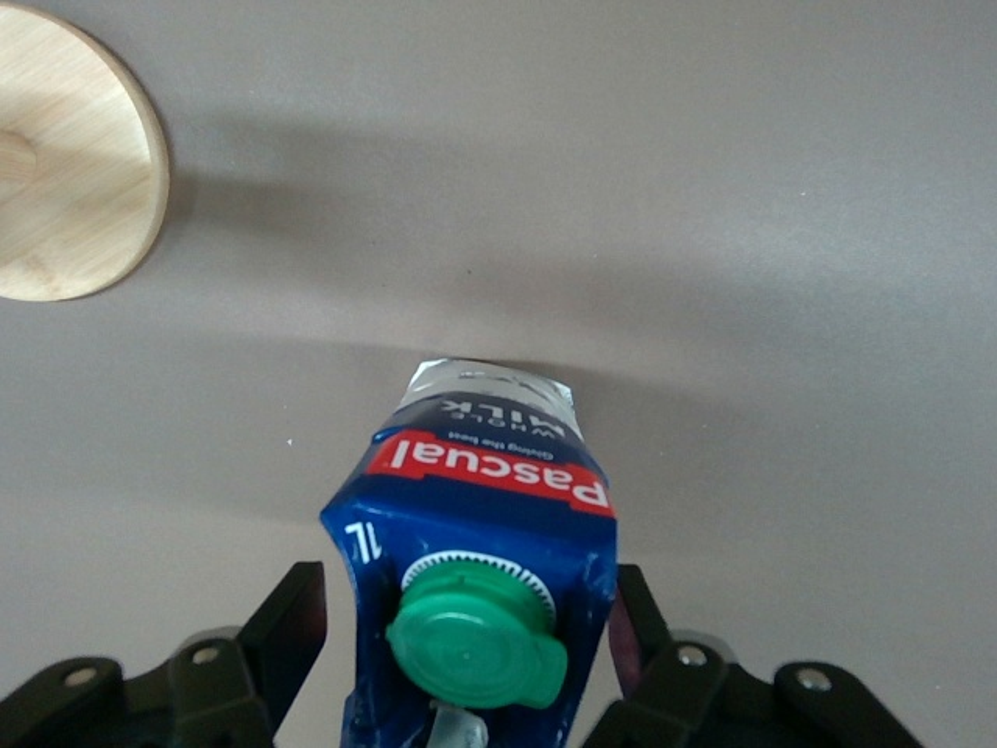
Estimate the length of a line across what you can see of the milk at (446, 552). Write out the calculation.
Real size: about 5.6 cm
Opposite edges: (340, 552), (616, 552)
Size in pixels = 616 - 340 = 276 px
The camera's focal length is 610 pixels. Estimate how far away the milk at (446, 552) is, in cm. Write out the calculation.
Distance = focal length * real size / size in pixels = 610 * 5.6 / 276 = 12.4 cm
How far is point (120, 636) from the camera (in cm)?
32.9
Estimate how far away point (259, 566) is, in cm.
32.1
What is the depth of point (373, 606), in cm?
12.2
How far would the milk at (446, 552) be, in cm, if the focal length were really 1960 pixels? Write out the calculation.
Distance = focal length * real size / size in pixels = 1960 * 5.6 / 276 = 39.8 cm
